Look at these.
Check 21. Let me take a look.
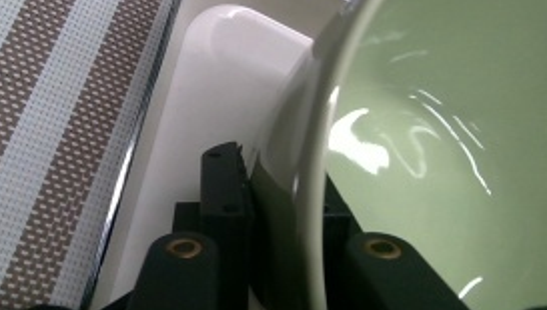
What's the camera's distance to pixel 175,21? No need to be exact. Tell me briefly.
113mm from the camera.
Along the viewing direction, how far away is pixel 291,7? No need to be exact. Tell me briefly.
Roughly 148mm from the viewpoint.
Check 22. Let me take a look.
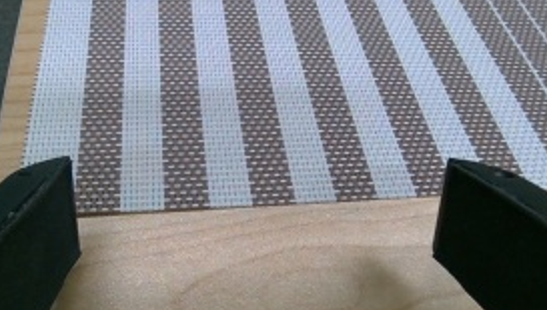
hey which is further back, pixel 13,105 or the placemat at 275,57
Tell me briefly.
That's the placemat at 275,57.
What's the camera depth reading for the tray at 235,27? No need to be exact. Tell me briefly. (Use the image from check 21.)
Roughly 143mm from the viewpoint.
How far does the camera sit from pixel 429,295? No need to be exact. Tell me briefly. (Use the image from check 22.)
Approximately 109mm.
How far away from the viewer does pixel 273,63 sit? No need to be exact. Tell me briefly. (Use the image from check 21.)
149mm or so.
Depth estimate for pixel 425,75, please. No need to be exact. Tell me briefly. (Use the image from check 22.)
Maybe 150mm.
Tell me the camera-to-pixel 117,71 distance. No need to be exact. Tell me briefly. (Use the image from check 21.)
120mm.
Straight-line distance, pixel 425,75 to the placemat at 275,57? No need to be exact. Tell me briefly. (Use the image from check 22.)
Somewhere around 50mm.
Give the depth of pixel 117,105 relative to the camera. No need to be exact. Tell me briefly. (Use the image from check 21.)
The camera is 118mm from pixel 117,105.
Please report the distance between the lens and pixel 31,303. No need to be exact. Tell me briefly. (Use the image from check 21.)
95mm.
